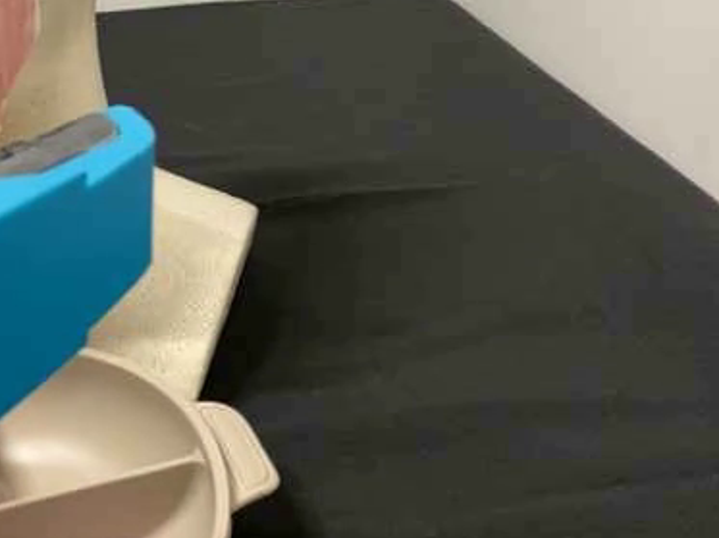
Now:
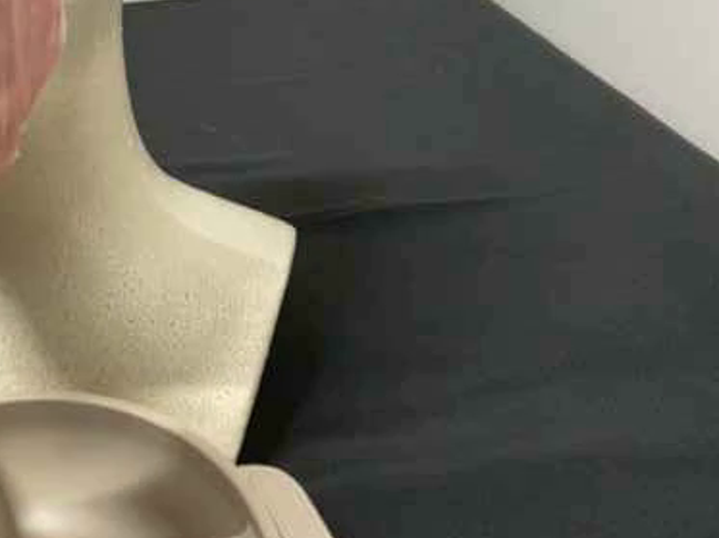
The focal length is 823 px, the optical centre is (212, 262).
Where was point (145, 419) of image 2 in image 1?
[113, 363]
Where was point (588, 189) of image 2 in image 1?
[537, 179]
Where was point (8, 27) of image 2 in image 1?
out of view
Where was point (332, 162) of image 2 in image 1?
[304, 156]
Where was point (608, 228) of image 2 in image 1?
[551, 212]
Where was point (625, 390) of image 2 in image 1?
[549, 349]
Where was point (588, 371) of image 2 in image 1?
[518, 333]
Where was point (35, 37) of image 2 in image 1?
[13, 26]
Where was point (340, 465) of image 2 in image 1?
[290, 412]
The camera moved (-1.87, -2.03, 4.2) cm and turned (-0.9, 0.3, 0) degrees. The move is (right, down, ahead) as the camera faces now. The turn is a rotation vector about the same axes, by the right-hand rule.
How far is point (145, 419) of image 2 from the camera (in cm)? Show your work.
Same point in image 1: (113, 363)
Lens distortion: small
Without the rotation = (113, 363) rotated by (0.9, -0.3, 0) degrees = (109, 350)
Shift in y = 350 − 419 = -69 px
Pixels from centre = 350 − 262 = 88 px
Depth = (focal length × move down − pixels from centre × move ahead) ÷ shift = (823 × (-2.03) − 88 × 4.2) ÷ (-69) = (-1670.69 − 369.6) ÷ (-69) = -2040.29 ÷ (-69) = 29.6 cm
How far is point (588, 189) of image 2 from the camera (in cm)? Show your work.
Same point in image 1: (537, 179)
Lens distortion: small
Without the rotation = (537, 179) rotated by (0.9, -0.3, 0) degrees = (533, 166)
Shift in x = 533 − 588 = -55 px
Pixels from centre = 533 − 212 = 321 px
Depth = (focal length × move right − pixels from centre × move ahead) ÷ shift = (823 × (-1.87) − 321 × 4.2) ÷ (-55) = (-1539.01 − 1348.2) ÷ (-55) = -2887.21 ÷ (-55) = 52.5 cm
